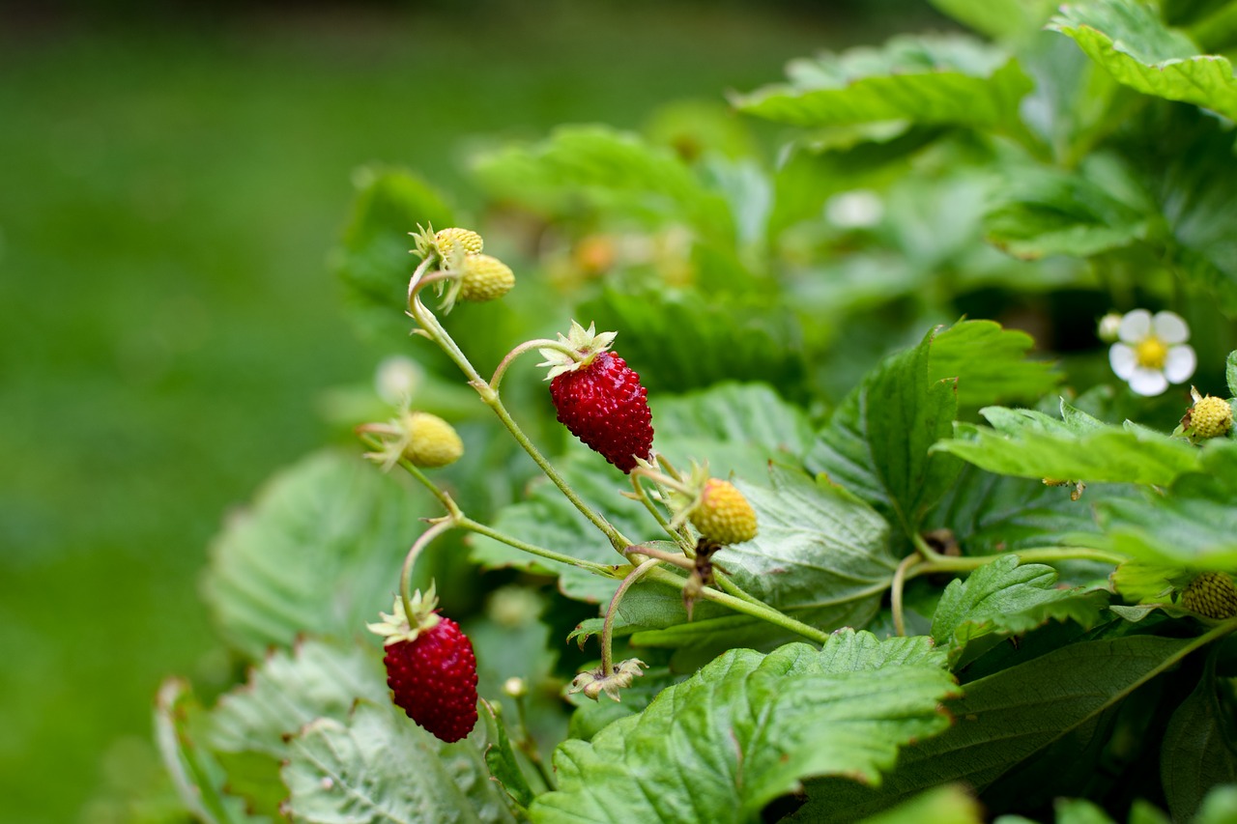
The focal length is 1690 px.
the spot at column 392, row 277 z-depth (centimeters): 32.7
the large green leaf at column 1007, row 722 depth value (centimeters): 22.5
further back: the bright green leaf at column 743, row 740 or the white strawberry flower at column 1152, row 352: white strawberry flower
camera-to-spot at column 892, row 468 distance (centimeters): 25.1
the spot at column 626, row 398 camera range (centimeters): 22.4
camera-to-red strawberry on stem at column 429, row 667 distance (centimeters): 22.3
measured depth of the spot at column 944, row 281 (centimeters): 37.4
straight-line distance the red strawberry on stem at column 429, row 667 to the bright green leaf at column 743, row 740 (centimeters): 4.4
